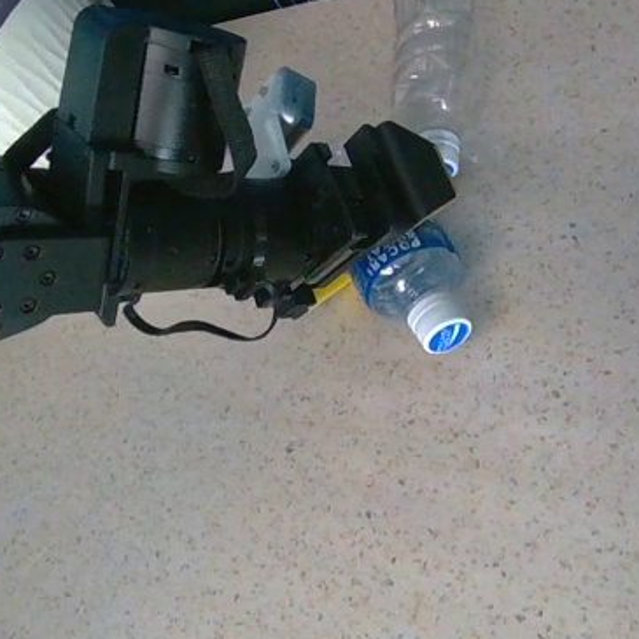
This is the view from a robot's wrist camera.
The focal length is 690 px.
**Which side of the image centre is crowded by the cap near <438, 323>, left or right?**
right

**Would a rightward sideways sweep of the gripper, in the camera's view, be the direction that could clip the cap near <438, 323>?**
yes

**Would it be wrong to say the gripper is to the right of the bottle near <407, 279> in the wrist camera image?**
yes

